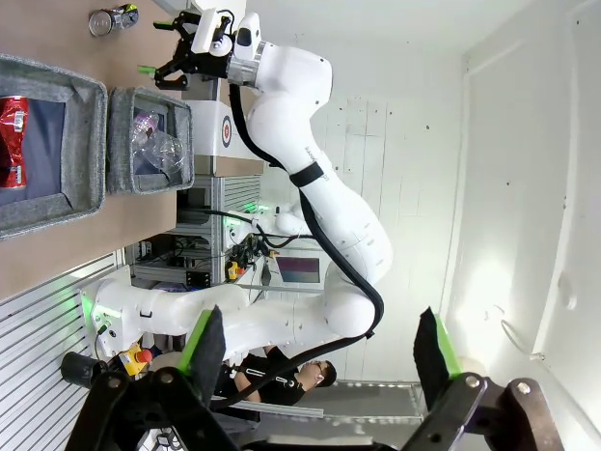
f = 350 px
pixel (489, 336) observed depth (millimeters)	2336
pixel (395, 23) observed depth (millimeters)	2683
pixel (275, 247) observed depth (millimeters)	2571
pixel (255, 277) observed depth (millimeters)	2492
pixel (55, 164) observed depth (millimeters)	478
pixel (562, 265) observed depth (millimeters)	1569
